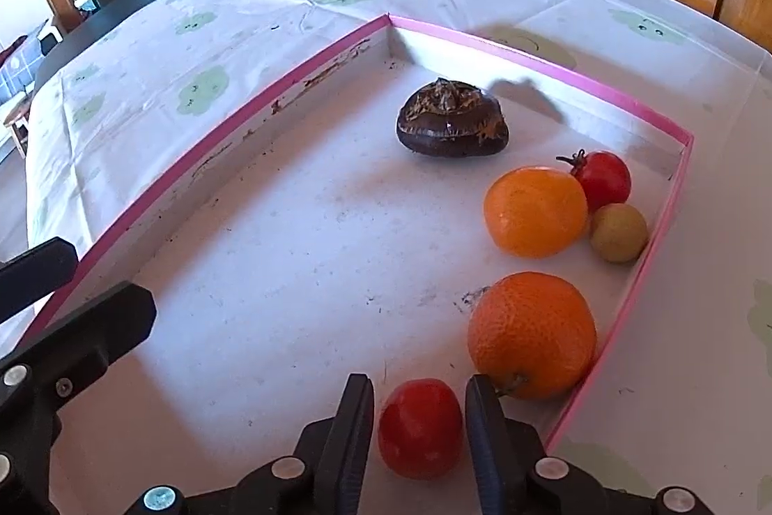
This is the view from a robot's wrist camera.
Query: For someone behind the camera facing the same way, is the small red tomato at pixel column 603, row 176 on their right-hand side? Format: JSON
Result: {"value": "yes"}
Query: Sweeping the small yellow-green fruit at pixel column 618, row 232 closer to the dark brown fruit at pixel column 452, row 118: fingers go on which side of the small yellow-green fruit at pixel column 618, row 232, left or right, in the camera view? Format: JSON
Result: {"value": "right"}
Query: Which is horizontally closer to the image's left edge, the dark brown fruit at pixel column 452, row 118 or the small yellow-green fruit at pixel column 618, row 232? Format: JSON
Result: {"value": "the dark brown fruit"}
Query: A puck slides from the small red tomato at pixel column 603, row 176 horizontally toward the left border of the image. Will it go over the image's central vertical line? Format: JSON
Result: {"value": "yes"}
